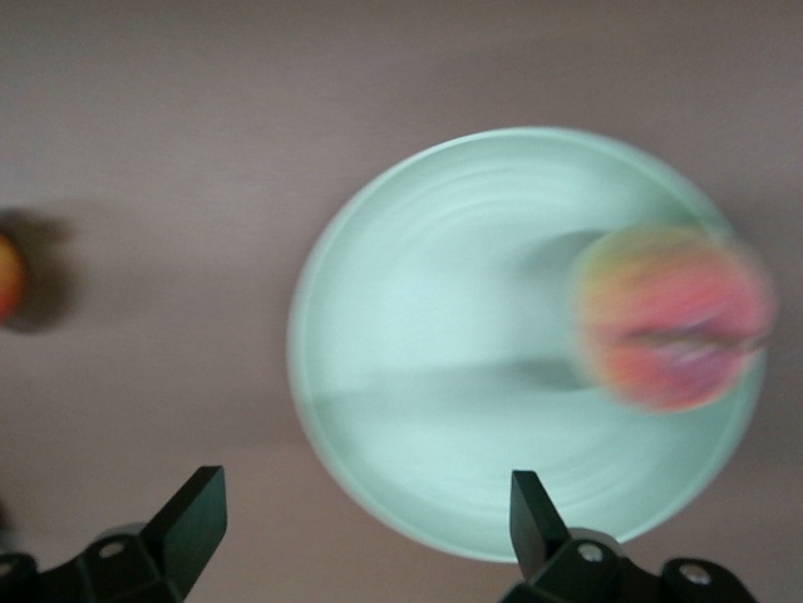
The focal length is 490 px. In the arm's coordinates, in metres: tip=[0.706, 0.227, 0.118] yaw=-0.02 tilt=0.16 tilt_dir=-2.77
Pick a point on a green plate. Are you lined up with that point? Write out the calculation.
Green plate: at (436, 380)
Spot straight below the gripper: (414, 371)
Offset right in the picture: about 0.012 m
Offset up in the picture: about -0.005 m
Picture right, in the arm's axes = (cos(yaw), sin(yaw)) = (cos(-0.02), sin(-0.02)) = (1.000, -0.020)
Picture up, in the arm's axes = (-sin(yaw), cos(yaw)) = (0.020, 1.000)
Move = offset right * picture right + offset up * picture up = 0.012 * (1.000, -0.020) + (-0.005) * (0.020, 1.000) = (0.012, -0.005) m
Goal = tip + move = (0.706, 0.227) + (0.012, -0.005) = (0.718, 0.222) m
Length of the move = sqrt(0.012^2 + (-0.005)^2) = 0.013 m
Lined up (within 0.02 m)? 0.013 < 0.02, so yes
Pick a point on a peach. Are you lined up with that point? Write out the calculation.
Peach: at (675, 302)
Spot straight below the gripper: (414, 371)
Offset right in the picture: about 0.113 m
Offset up in the picture: about 0.053 m
Picture right, in the arm's axes = (cos(yaw), sin(yaw)) = (cos(-0.02), sin(-0.02)) = (1.000, -0.020)
Picture up, in the arm's axes = (-sin(yaw), cos(yaw)) = (0.020, 1.000)
Move = offset right * picture right + offset up * picture up = 0.113 * (1.000, -0.020) + 0.053 * (0.020, 1.000) = (0.114, 0.051) m
Goal = tip + move = (0.706, 0.227) + (0.114, 0.051) = (0.820, 0.278) m
Length of the move = sqrt(0.114^2 + 0.051^2) = 0.125 m
Lined up (within 0.02 m)? 0.125 >= 0.02, so no
